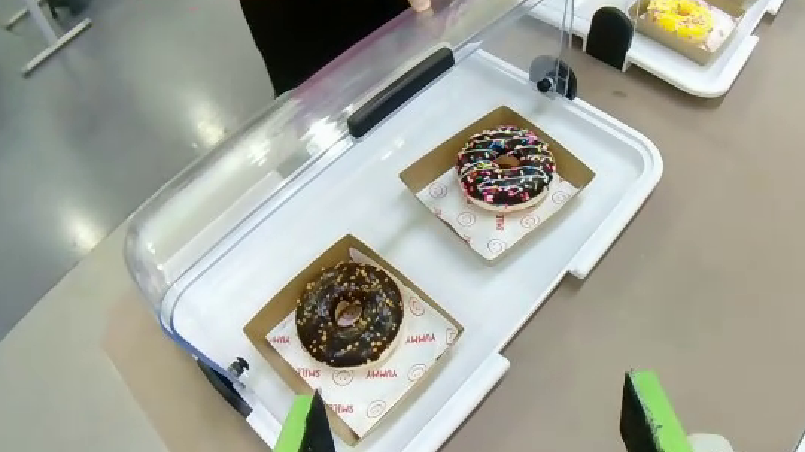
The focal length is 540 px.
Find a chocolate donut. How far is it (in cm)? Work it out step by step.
Pixel: (349, 312)
Edge pixels: (329, 364), (369, 264)
Span in pixels = √((369 − 329)² + (364 − 264)²) = 108 px
True span ≈ 9.2 cm
Distance from the camera = focal length × true span / span in pixels = 540 × 9.2 / 108 = 46.0 cm
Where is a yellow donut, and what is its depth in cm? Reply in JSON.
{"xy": [684, 17], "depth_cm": 64.9}
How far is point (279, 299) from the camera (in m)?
0.447
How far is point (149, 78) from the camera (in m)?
2.034
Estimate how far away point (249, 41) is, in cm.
211.5
